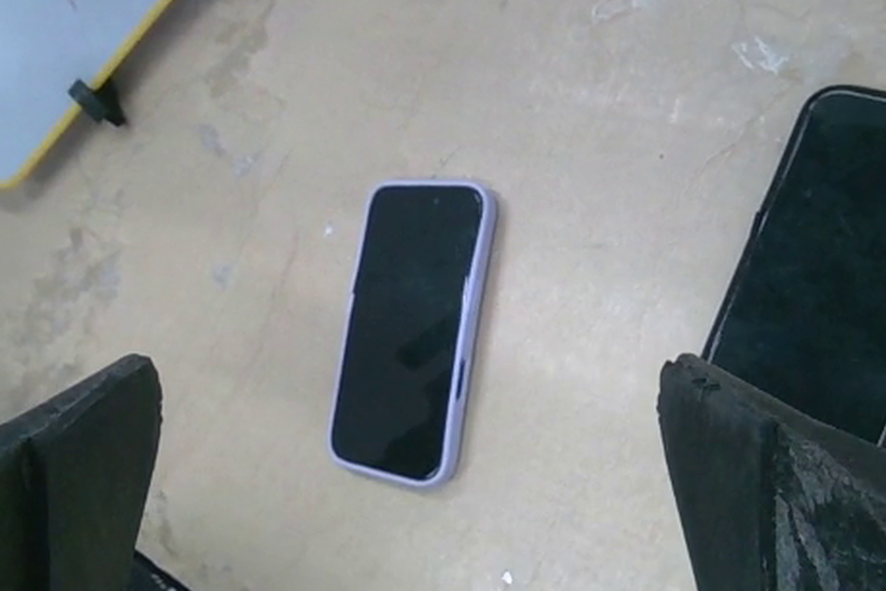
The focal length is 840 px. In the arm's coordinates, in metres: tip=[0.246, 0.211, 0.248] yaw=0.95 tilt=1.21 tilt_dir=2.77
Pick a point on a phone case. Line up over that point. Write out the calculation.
Phone case: pixel (400, 184)
Where the gripper would land: (733, 440)
Offset right in the image ≈ -0.154 m
Offset up in the image ≈ 0.136 m
Image right, in the arm's axes = (cos(yaw), sin(yaw)) = (cos(0.95), sin(0.95)) = (0.582, 0.813)
Image up, in the arm's axes = (-sin(yaw), cos(yaw)) = (-0.813, 0.582)
Move = offset right × image right + offset up × image up = -0.154 × (0.582, 0.813) + 0.136 × (-0.813, 0.582) = (-0.200, -0.046) m
Goal = tip + move = (0.246, 0.211) + (-0.200, -0.046) = (0.046, 0.165) m
Distance to move = √((-0.200)² + (-0.046)²) = 0.205 m
Lined up to begin with (within 0.02 m)? 0.205 ≥ 0.02, so no
